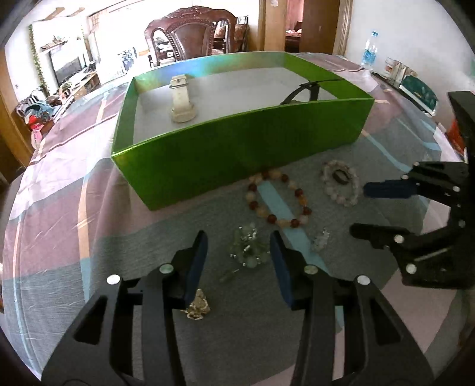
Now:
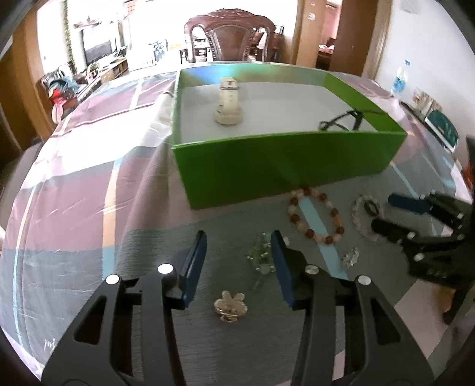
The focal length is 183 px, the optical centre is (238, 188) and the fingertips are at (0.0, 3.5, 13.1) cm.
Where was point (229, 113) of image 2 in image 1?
[182, 111]
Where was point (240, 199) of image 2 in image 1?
[196, 194]
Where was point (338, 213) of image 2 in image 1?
[303, 193]
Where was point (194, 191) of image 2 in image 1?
[148, 193]
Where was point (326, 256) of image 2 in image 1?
[293, 241]
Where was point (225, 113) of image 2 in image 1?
[177, 111]
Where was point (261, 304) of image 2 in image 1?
[229, 298]
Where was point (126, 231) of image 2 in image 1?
[96, 240]
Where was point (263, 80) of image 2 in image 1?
[221, 71]
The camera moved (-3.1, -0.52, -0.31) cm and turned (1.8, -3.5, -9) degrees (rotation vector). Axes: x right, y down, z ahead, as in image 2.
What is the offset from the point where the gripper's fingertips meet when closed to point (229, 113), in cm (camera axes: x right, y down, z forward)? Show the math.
Match in image 1: (182, 111)
Lens distortion: too large to triangulate
Estimated depth ≈ 21.8 cm
Right of the camera ≈ -1.1 cm
Down from the camera ≈ -9.5 cm
Offset = (right, down, depth) - fingertips = (-1.1, -9.5, 21.8) - (0.0, 3.5, 13.1) = (-1.1, -13.0, 8.7) cm
Between the fingers? no
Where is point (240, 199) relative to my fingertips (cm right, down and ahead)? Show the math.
Match in image 1: (196, 194)
Lens distortion: small
Without the rotation = (196, 194) rotated by (-1.8, 3.5, 9) degrees = (207, 194)
Shift in x = 207 - 240 = -33 px
Pixels from centre = 207 - 238 = -31 px
Depth = (focal length · move right - pixels from centre · move ahead) / shift = (183 · (-3.1) - (-31) · (-0.31)) / (-33) = (-567.3 - 9.61) / (-33) = -576.91 / (-33) = 17.5 cm
Right of the camera = (x - centre x) · depth / focal length = (240 - 238) · 17.5 / 183 = 0.2 cm
Down from the camera = (y - centre y) · depth / focal length = (199 - 188) · 17.5 / 183 = 1.1 cm
Offset = (right, down, depth) - fingertips = (0.2, 1.1, 17.5) - (0.0, 3.5, 13.1) = (0.2, -2.4, 4.4) cm
Between the fingers? no
